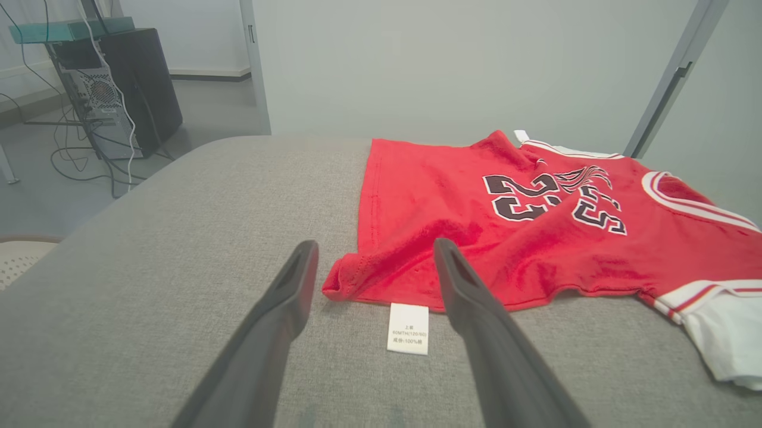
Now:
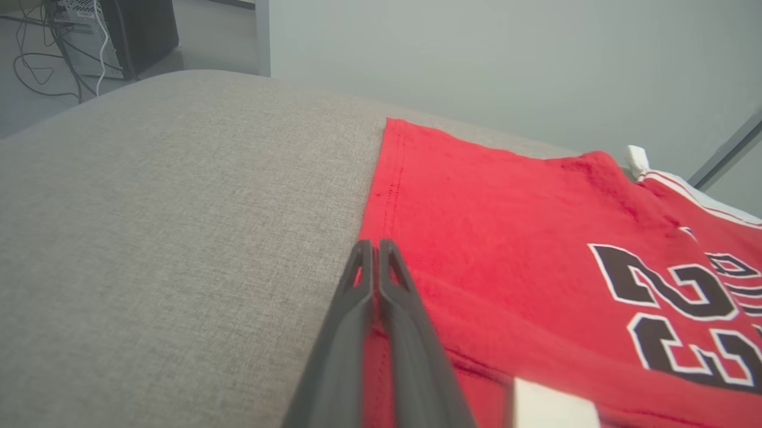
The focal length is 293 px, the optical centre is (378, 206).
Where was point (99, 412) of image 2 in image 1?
[244, 281]
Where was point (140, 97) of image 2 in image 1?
[202, 160]
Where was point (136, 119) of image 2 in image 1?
[206, 171]
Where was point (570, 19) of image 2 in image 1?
[487, 53]
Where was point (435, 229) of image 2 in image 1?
[390, 196]
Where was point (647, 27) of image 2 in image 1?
[546, 47]
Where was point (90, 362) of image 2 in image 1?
[234, 267]
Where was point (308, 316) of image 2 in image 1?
[329, 239]
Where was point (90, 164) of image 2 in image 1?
[193, 197]
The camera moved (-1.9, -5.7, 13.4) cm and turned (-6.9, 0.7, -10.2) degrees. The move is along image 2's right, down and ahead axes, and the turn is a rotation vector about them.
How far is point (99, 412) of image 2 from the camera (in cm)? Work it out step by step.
In image 1: (244, 281)
Lens distortion: too large to triangulate
Estimated depth ≈ 9.0 cm
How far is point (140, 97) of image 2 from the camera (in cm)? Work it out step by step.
In image 1: (202, 160)
Lens distortion: too large to triangulate
Estimated depth ≈ 25.1 cm
